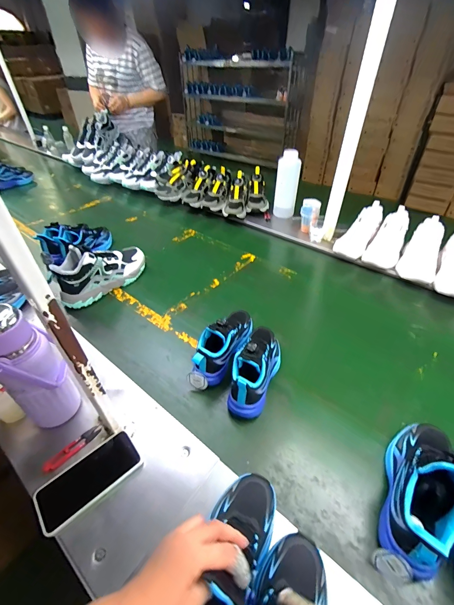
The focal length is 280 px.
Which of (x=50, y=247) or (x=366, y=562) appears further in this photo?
(x=50, y=247)

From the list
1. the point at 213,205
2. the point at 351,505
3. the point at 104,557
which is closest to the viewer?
the point at 104,557

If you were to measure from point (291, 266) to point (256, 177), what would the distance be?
1.432 ft

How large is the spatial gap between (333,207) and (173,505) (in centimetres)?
100.9

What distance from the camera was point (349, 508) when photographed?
1.540 feet

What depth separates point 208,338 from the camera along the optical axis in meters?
0.662

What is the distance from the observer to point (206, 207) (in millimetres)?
1295

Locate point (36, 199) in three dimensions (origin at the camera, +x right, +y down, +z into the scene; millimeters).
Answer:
(-1103, -599, 1651)

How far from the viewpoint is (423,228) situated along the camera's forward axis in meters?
0.944

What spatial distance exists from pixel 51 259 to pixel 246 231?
2.636ft

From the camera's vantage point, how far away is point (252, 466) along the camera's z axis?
51.7 centimetres

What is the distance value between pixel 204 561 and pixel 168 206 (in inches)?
57.28

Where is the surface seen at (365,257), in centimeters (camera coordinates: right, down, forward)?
(47.4, -15.3, 97.4)

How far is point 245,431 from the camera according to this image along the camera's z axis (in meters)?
0.565

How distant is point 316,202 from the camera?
1.161 meters

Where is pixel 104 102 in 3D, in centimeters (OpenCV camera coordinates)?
(-72.8, -119.0, 169.3)

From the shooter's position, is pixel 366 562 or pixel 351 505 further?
pixel 351 505

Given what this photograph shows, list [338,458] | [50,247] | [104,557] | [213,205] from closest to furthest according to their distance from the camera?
[104,557] < [338,458] < [50,247] < [213,205]

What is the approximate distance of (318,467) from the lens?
51.8 cm

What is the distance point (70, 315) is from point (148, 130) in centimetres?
156.6

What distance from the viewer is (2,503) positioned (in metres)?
0.787

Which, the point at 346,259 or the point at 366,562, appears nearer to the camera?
the point at 366,562

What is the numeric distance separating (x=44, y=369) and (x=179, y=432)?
26.5cm
